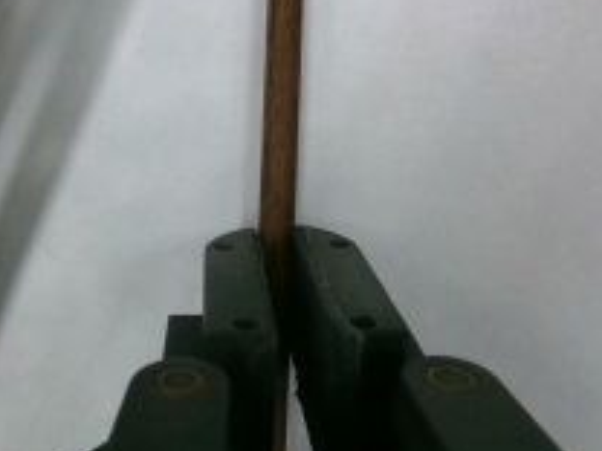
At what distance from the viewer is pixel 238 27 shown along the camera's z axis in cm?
10.5

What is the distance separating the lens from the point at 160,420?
61 millimetres

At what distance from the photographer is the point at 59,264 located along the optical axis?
0.107 meters

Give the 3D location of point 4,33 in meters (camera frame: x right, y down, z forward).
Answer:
(-0.051, -0.033, 0.103)

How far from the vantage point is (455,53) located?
108mm

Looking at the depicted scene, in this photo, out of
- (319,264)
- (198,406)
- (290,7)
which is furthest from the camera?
(290,7)

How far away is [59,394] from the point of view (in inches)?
4.30

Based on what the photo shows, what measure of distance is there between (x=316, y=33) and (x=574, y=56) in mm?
42

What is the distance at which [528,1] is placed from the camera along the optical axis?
0.108m

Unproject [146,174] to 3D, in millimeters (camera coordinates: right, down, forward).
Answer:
(-27, -9, 107)

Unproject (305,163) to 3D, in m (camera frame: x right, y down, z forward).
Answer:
(0.000, -0.011, 0.108)

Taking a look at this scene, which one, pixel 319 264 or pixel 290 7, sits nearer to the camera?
pixel 319 264

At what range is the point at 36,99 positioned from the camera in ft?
0.341

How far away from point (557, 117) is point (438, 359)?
0.055 m

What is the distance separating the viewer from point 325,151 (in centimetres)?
10.8

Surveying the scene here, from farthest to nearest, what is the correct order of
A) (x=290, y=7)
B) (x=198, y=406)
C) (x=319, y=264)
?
(x=290, y=7) > (x=319, y=264) > (x=198, y=406)

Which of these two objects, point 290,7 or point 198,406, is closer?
point 198,406

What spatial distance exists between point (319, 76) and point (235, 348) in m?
0.054

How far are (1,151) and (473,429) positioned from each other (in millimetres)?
87

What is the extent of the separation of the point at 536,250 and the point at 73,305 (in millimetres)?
81

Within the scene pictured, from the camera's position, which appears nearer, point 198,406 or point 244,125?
point 198,406

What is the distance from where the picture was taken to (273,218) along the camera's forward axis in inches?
4.08
